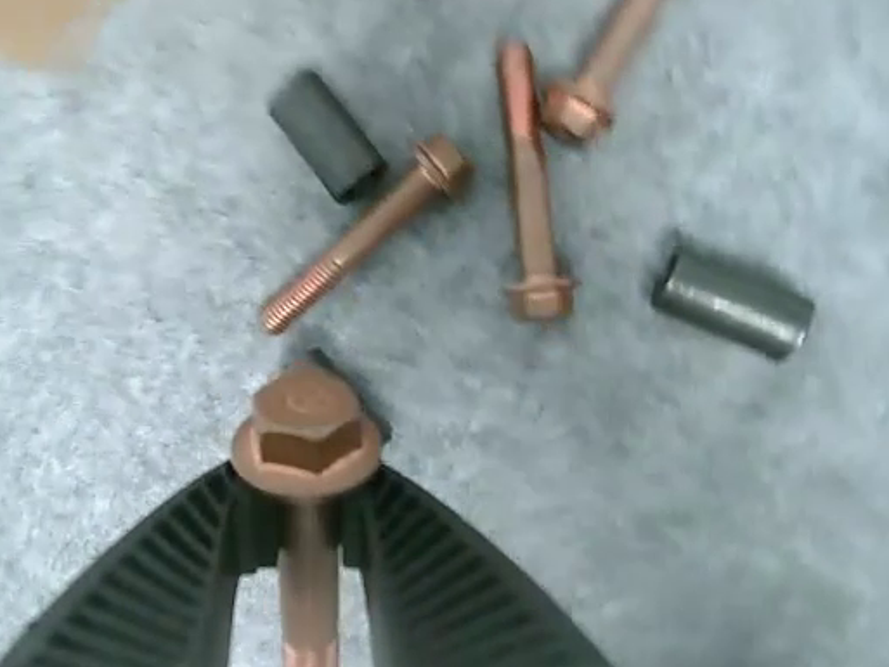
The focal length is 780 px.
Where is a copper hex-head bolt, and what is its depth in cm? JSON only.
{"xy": [441, 174], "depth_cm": 17.8}
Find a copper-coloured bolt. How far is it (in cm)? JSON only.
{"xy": [305, 449], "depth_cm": 11.4}
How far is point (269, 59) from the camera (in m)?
0.195
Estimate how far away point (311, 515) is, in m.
0.115
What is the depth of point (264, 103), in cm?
19.7
